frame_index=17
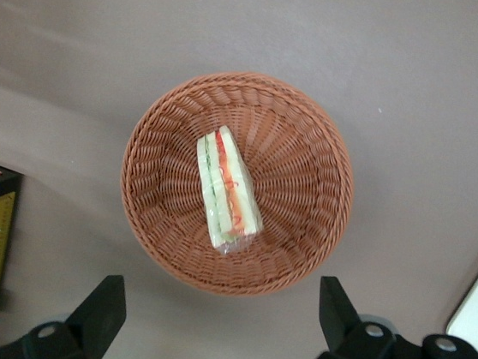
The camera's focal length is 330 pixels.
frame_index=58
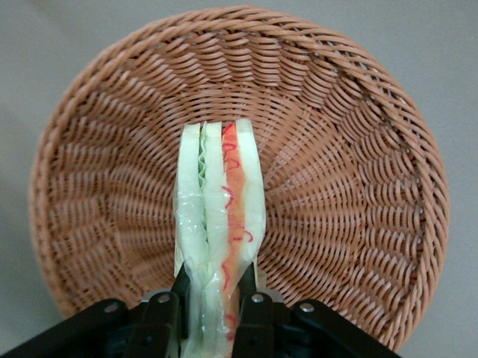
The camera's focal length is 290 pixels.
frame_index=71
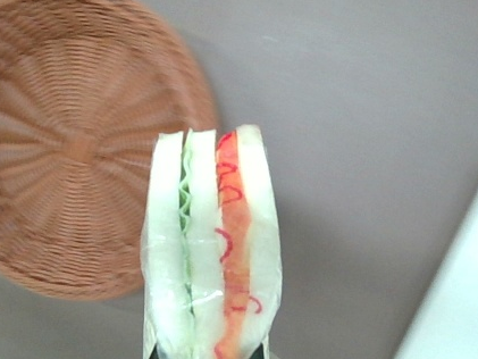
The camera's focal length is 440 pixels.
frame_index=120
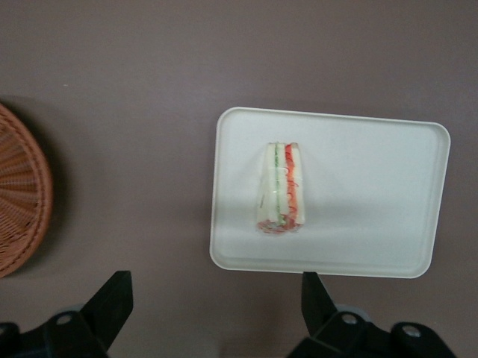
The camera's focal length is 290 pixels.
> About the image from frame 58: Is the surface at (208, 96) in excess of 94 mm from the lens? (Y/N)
Y
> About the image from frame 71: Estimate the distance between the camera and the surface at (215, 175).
about 193 mm
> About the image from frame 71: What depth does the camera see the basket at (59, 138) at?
about 462 mm
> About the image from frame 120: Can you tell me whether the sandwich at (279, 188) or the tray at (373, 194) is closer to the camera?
the sandwich
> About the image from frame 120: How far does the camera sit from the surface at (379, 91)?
about 463 mm
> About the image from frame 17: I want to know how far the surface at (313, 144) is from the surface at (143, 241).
about 260 mm
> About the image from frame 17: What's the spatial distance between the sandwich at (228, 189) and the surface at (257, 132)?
about 100 mm
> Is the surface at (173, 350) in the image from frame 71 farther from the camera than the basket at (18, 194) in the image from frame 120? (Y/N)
N
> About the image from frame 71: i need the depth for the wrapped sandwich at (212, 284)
about 159 mm
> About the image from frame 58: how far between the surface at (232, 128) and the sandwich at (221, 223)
about 64 mm
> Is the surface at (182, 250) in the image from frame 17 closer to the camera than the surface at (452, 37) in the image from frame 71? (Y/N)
N
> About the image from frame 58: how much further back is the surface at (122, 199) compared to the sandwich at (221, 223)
about 99 mm
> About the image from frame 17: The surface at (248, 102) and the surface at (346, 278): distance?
about 296 mm
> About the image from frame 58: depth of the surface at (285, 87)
about 218 mm
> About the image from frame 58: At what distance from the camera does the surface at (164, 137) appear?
about 238 mm
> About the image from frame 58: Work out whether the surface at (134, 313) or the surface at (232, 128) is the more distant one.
the surface at (232, 128)
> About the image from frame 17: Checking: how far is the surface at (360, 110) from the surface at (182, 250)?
about 310 mm
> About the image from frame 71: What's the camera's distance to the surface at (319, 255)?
about 447 mm
